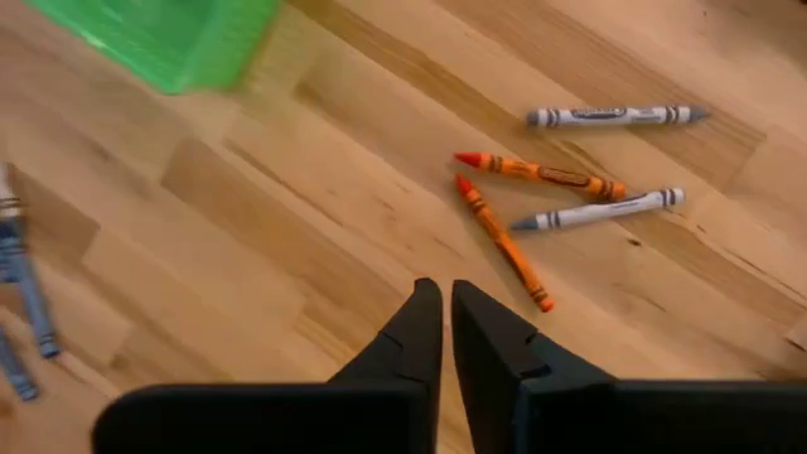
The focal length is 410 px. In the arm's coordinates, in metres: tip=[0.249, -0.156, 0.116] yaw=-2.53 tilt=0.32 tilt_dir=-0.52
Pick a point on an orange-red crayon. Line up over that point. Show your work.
Orange-red crayon: pixel (472, 196)
Spot straight below the gripper: (462, 242)
Offset right in the image ≈ 0.005 m
Offset up in the image ≈ 0.027 m
Image right, in the arm's axes = (cos(yaw), sin(yaw)) = (cos(-2.53), sin(-2.53)) = (-0.819, -0.574)
Image up, in the arm's axes = (-sin(yaw), cos(yaw)) = (0.574, -0.819)
Move = offset right * image right + offset up * image up = 0.005 * (-0.819, -0.574) + 0.027 * (0.574, -0.819) = (0.011, -0.025) m
New position = tip + move = (0.249, -0.156) + (0.011, -0.025) = (0.260, -0.181) m
Length of the move = sqrt(0.011^2 + (-0.025)^2) = 0.027 m
Lined up before moving (within 0.02 m)? 0.027 >= 0.02, so no
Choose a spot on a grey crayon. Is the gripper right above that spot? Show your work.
Grey crayon: pixel (662, 114)
Spot straight below the gripper: (462, 242)
Offset right in the image ≈ 0.106 m
Offset up in the image ≈ 0.071 m
Image right, in the arm's axes = (cos(yaw), sin(yaw)) = (cos(-2.53), sin(-2.53)) = (-0.819, -0.574)
Image up, in the arm's axes = (-sin(yaw), cos(yaw)) = (0.574, -0.819)
Move = offset right * image right + offset up * image up = 0.106 * (-0.819, -0.574) + 0.071 * (0.574, -0.819) = (-0.046, -0.119) m
New position = tip + move = (0.249, -0.156) + (-0.046, -0.119) = (0.203, -0.275) m
Length of the move = sqrt((-0.046)^2 + (-0.119)^2) = 0.128 m
Lined up (within 0.02 m)? 0.128 >= 0.02, so no
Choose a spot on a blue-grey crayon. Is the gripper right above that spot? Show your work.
Blue-grey crayon: pixel (13, 250)
Spot straight below the gripper: (462, 242)
Offset right in the image ≈ -0.288 m
Offset up in the image ≈ -0.008 m
Image right, in the arm's axes = (cos(yaw), sin(yaw)) = (cos(-2.53), sin(-2.53)) = (-0.819, -0.574)
Image up, in the arm's axes = (-sin(yaw), cos(yaw)) = (0.574, -0.819)
Move = offset right * image right + offset up * image up = -0.288 * (-0.819, -0.574) + (-0.008) * (0.574, -0.819) = (0.231, 0.172) m
New position = tip + move = (0.249, -0.156) + (0.231, 0.172) = (0.480, 0.016) m
Length of the move = sqrt(0.231^2 + 0.172^2) = 0.288 m
Lined up (within 0.02 m)? 0.288 >= 0.02, so no
